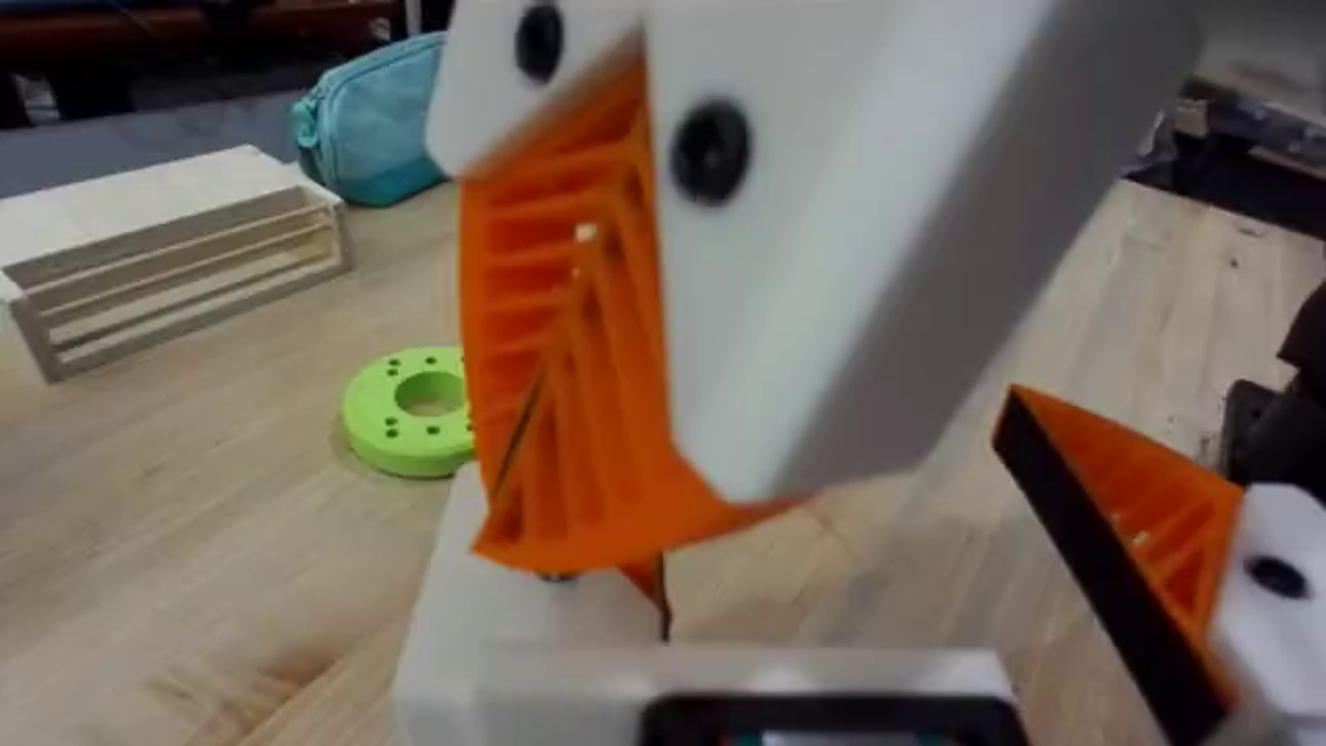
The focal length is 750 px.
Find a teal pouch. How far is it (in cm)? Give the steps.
Pixel: (361, 115)
Edge pixels: (365, 203), (368, 54)
Size in pixels = √((368 - 365)² + (203 - 54)²) = 149 px
Actual size ≈ 11.2 cm
Depth = focal length · actual size / size in pixels = 750 · 11.2 / 149 = 56.4 cm
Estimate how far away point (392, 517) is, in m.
0.353
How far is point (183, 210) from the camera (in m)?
0.448
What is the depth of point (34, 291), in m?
0.376
